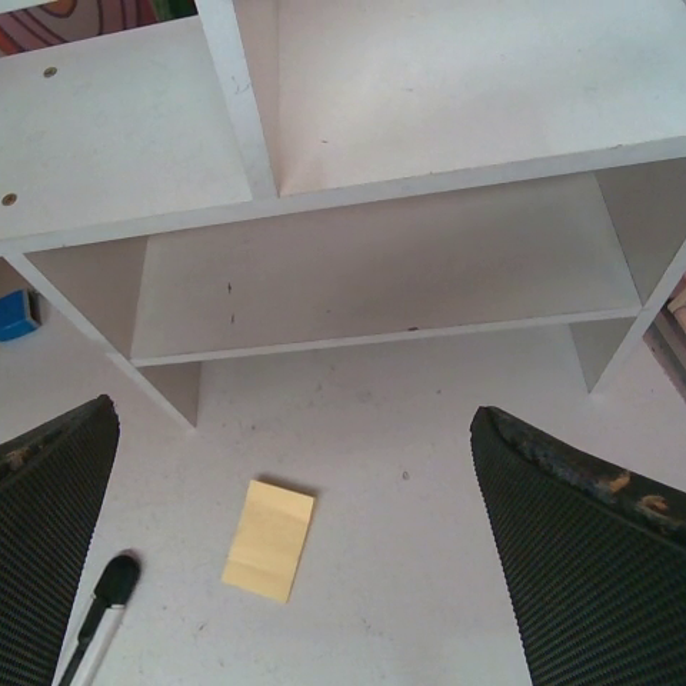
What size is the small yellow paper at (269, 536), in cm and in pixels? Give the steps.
Real span ≈ 7.5 cm
Edges: (253, 592), (283, 489)
Apparent span = √((283 - 253)² + (592 - 489)²) = 107 px
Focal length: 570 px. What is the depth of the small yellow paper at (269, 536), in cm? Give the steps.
Distance = focal length × real span / apparent span = 570 × 7.5 / 107 = 40.0 cm
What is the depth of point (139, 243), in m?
0.40
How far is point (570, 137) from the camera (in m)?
0.22
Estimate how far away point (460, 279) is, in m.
0.35
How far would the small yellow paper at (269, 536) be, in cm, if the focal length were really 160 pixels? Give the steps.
Distance = focal length × real span / apparent span = 160 × 7.5 / 107 = 11.2 cm
